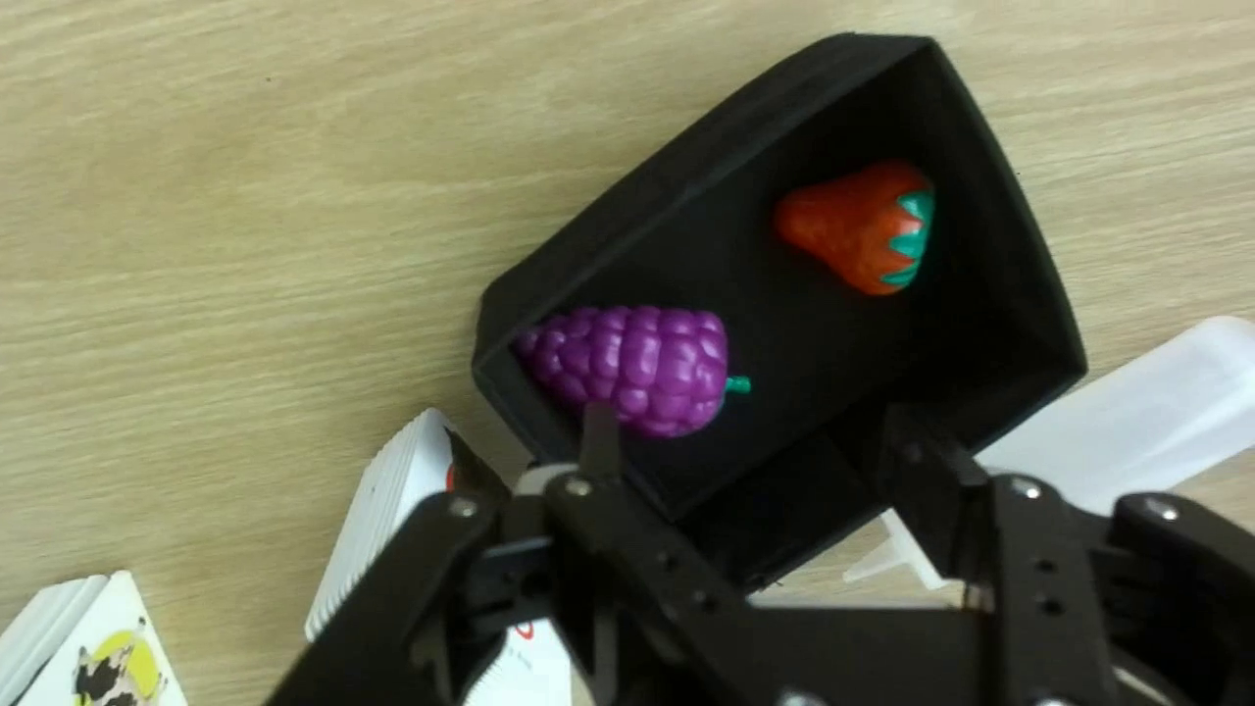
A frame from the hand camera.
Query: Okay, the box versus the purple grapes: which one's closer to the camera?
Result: box
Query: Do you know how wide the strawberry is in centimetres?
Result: 4.2
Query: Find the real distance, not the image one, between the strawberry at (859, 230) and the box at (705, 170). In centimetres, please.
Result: 6.1
